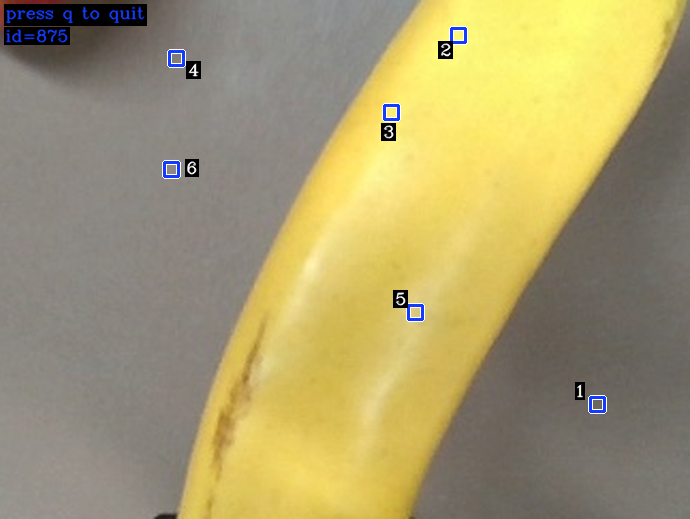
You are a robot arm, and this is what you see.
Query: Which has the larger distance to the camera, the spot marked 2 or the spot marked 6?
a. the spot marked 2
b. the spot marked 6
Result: b.
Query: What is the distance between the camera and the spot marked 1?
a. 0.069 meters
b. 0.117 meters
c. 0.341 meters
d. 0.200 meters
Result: d.
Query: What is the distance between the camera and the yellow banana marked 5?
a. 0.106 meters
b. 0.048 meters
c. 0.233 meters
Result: a.
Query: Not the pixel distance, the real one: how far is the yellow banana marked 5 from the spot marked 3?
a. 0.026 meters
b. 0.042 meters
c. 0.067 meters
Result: a.
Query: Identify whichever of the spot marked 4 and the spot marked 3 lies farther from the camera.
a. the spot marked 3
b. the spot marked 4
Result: b.
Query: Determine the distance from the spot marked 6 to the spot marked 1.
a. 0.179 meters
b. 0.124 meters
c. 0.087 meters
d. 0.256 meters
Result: b.
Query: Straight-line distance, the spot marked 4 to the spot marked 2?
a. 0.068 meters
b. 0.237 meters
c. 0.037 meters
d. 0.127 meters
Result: d.
